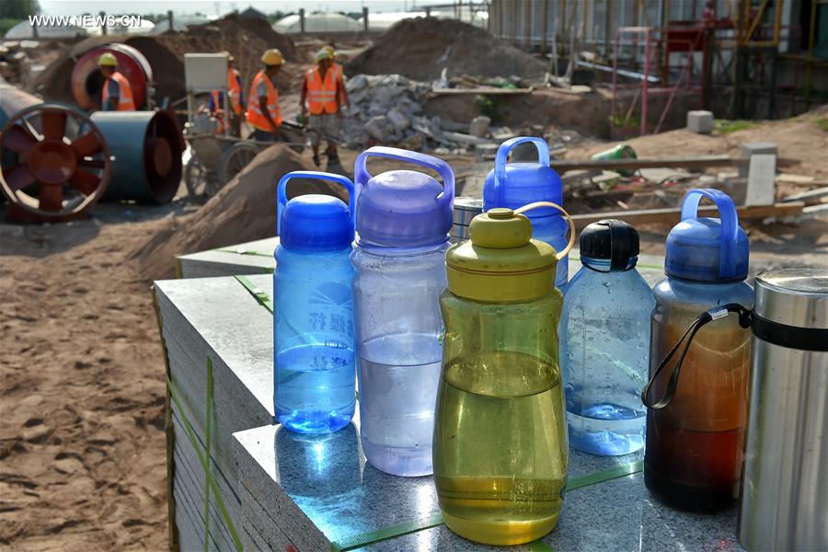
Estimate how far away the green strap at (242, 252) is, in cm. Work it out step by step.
Endpoints: (218, 251), (273, 253)
Real size ≈ 28.4 cm
Size in the image = √((273 − 218)² + (253 − 251)²) = 55 px
Focal length ≈ 880 px
Depth = focal length × real size ÷ size in the image = 880 × 28.4 ÷ 55 = 454.4 cm
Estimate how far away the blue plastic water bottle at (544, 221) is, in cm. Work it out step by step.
Endpoints: (537, 136), (561, 290)
Real size ≈ 37.6 cm
Size in the image = √((561 − 537)² + (290 − 136)²) = 156 px
Depth = focal length × real size ÷ size in the image = 880 × 37.6 ÷ 156 = 212.1 cm
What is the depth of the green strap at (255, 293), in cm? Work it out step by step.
Endpoints: (238, 275), (273, 313)
Real size ≈ 19.7 cm
Size in the image = √((273 − 238)² + (313 − 275)²) = 52 px
Depth = focal length × real size ÷ size in the image = 880 × 19.7 ÷ 52 = 333.4 cm
